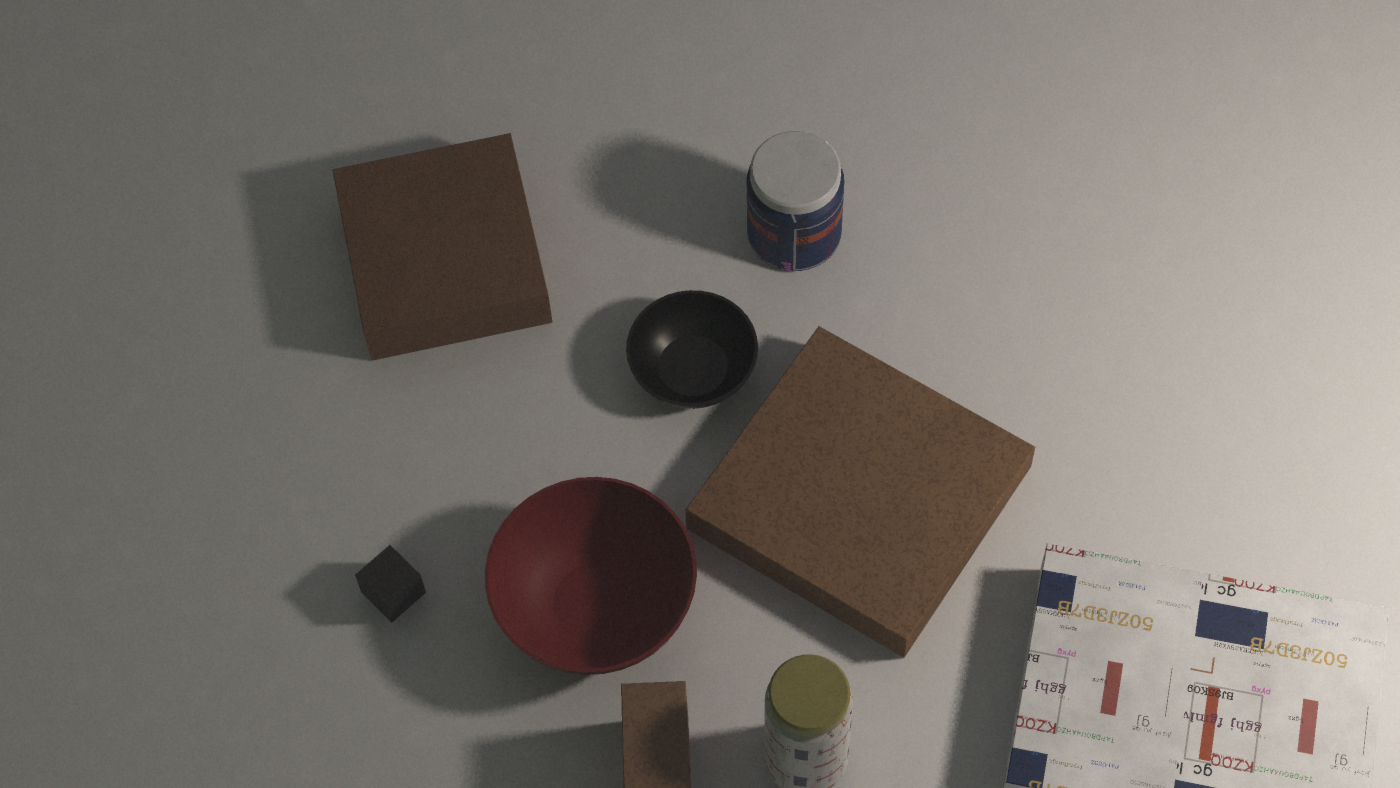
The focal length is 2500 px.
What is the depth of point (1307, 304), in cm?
217.2
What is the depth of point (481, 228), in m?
2.167
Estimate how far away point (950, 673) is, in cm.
202.2
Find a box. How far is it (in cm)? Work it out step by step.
Position in the image: (441, 246)
Endpoints: (422, 151), (461, 341)
Span in pixels = √((461 − 422)² + (341 − 151)²) = 194 px
Real span ≈ 17.7 cm
Distance = focal length × real span / span in pixels = 2500 × 17.7 / 194 = 228.1 cm
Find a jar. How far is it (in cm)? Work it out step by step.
Position in the image: (807, 723)
Endpoints: (765, 721), (851, 721)
Span in pixels = 851 − 765 = 86 px
Real span ≈ 6.4 cm
Distance = focal length × real span / span in pixels = 2500 × 6.4 / 86 = 186.0 cm
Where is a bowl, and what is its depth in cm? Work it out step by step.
Position in the image: (590, 575)
Endpoints: (485, 576), (696, 576)
Span in pixels = 696 − 485 = 211 px
Real span ≈ 17.0 cm
Distance = focal length × real span / span in pixels = 2500 × 17.0 / 211 = 201.4 cm
